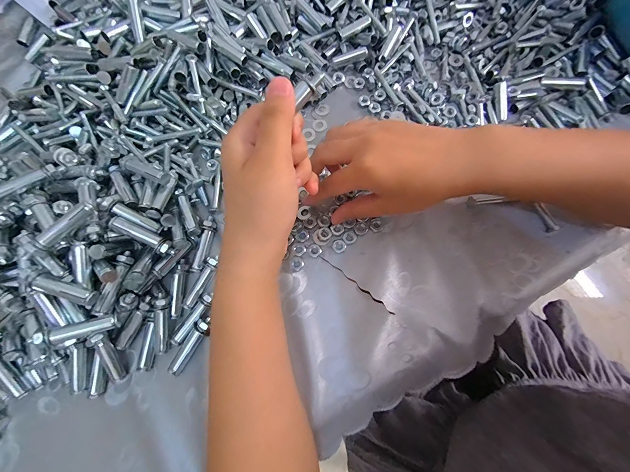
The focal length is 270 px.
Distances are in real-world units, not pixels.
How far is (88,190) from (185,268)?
0.103 metres

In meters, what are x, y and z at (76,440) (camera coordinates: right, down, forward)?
(-0.206, 0.177, 0.233)

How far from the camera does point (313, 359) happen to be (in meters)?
0.242

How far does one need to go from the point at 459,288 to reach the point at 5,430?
0.422 metres

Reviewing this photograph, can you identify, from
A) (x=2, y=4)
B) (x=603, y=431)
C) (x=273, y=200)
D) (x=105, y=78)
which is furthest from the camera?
(x=2, y=4)

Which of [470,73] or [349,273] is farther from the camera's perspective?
[470,73]

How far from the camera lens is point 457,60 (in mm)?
314

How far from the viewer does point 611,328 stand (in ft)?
3.421

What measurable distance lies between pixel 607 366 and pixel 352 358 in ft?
1.257

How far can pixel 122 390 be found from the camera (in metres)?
0.240

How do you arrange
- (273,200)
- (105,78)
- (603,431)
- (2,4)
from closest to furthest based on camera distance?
(273,200), (603,431), (105,78), (2,4)

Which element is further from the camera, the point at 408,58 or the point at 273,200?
the point at 408,58

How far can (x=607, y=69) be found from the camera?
30.2 centimetres

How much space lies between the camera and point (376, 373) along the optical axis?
23.9 cm

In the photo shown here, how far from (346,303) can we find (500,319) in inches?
5.84

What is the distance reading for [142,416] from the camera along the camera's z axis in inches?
9.28

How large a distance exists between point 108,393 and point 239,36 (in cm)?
37.9

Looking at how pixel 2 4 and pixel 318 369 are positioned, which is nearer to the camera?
pixel 318 369

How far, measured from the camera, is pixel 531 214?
10.60 inches

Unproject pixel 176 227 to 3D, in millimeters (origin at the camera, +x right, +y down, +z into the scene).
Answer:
(-131, -8, 255)

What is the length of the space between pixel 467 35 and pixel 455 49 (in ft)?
0.066

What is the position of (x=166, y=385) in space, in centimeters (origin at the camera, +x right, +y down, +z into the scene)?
(-13.1, 13.2, 23.9)

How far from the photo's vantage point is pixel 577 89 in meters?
0.287
